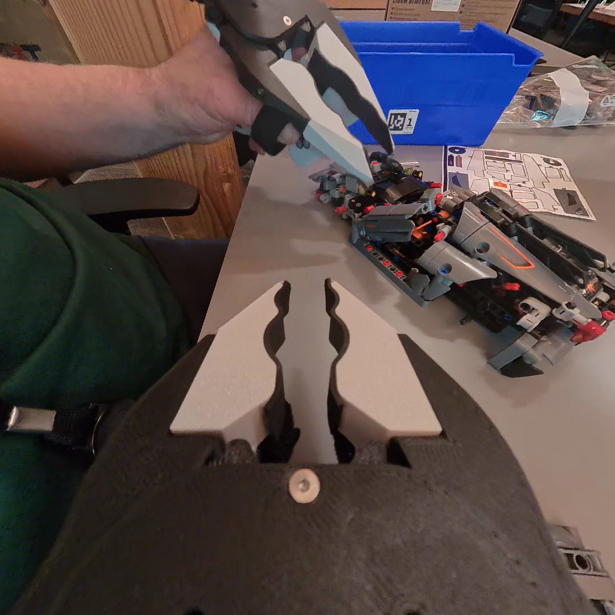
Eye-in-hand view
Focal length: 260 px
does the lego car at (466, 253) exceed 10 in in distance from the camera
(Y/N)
N.
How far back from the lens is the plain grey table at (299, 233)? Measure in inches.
10.8 in.
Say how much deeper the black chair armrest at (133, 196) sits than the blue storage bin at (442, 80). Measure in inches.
3.6 in.
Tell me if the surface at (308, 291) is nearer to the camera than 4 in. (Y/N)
N.
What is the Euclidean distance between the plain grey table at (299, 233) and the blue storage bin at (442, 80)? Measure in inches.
10.8 in.
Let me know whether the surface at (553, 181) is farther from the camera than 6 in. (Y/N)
Y.
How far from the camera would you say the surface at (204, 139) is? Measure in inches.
9.9 in.
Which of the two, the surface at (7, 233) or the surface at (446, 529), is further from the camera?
The surface at (7, 233).
